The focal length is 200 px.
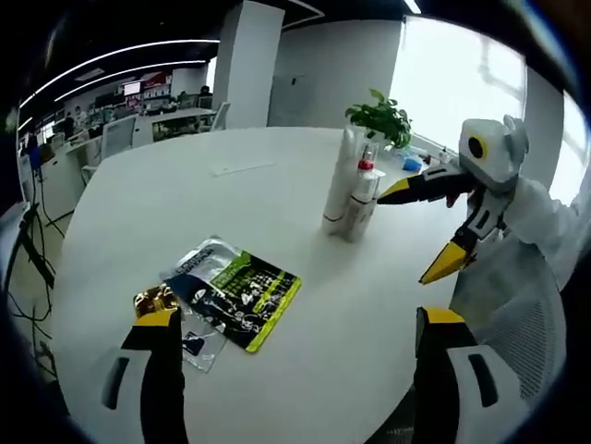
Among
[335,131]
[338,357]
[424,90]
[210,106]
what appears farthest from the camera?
[210,106]

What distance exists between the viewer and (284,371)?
15.6 cm

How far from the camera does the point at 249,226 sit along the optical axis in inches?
13.06

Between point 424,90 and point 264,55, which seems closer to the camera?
point 424,90

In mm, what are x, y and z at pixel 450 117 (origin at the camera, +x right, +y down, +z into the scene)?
(1787, -1251, 1549)

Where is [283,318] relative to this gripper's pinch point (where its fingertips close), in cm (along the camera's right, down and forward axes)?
(-1.6, 6.0, 8.3)

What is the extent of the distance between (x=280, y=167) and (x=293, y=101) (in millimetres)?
3164

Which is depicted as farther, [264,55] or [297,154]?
[264,55]

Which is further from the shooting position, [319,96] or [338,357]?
[319,96]

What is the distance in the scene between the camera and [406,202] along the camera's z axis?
21.6 cm

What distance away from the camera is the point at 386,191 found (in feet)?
0.739

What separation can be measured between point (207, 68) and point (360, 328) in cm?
669.3

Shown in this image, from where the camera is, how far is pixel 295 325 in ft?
0.666

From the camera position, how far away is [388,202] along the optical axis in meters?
0.223

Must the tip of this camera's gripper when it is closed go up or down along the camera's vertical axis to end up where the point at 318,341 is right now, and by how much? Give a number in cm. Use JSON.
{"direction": "down", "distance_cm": 8.2}

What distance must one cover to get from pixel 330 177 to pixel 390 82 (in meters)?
2.397

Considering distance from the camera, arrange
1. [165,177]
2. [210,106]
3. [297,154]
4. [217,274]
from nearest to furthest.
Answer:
1. [217,274]
2. [165,177]
3. [297,154]
4. [210,106]

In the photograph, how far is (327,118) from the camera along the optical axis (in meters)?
2.743

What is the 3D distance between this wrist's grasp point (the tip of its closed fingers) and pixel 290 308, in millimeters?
110

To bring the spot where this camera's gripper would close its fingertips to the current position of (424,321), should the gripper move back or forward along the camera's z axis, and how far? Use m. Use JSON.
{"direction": "back", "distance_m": 0.047}

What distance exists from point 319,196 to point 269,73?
9.777 feet

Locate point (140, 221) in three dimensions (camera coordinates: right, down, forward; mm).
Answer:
(-307, -2, 288)

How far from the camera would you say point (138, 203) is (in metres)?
0.329

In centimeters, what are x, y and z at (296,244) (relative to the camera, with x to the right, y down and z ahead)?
(-0.4, 3.5, 31.3)

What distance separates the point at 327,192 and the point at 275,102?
365.6 cm

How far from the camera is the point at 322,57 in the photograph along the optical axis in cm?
231.2

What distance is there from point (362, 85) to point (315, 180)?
255.6 cm
